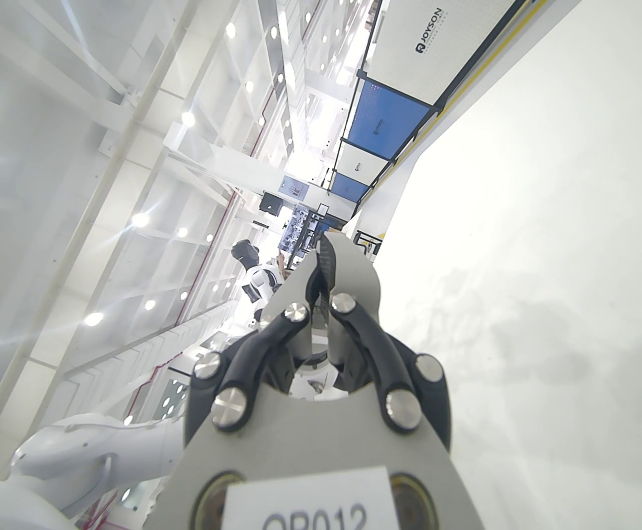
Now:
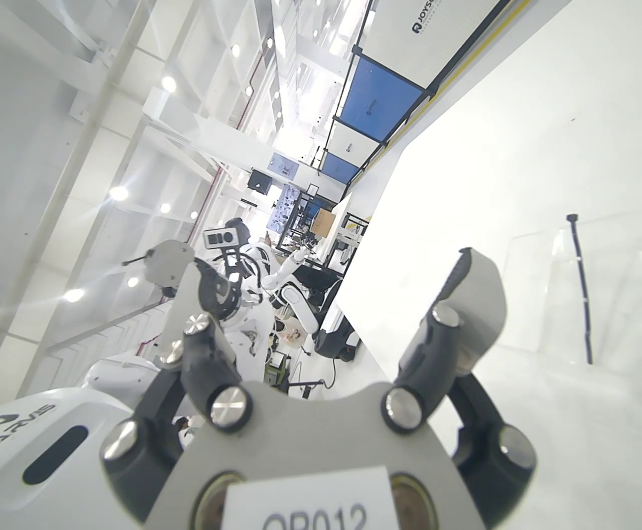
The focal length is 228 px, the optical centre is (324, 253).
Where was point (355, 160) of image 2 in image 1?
[364, 179]
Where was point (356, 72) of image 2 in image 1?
[362, 94]
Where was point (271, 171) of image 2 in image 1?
[282, 193]
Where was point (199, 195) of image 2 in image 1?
[215, 219]
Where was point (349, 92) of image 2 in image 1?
[356, 114]
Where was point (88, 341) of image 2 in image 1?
[104, 365]
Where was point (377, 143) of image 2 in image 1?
[385, 161]
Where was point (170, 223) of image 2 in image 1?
[187, 246]
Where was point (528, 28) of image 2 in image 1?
[539, 35]
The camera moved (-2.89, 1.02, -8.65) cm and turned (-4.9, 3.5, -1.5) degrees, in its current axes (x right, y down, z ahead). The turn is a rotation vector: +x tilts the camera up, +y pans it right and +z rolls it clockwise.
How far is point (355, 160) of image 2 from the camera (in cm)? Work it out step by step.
In image 1: (364, 179)
Lens distortion: small
Corrected for the turn = (364, 179) rotated by (4.9, -3.5, 1.5) degrees = (353, 159)
Parallax in x = 353 − 355 = -2 px, too small to triangulate
Estimated depth ≈ 427.0 cm
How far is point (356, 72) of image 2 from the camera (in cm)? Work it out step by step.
In image 1: (362, 94)
Lens distortion: small
Corrected for the turn = (362, 94) rotated by (4.9, -3.5, 1.5) degrees = (354, 66)
Parallax in y = 66 − 72 = -6 px, too small to triangulate
Estimated depth ≈ 261.1 cm
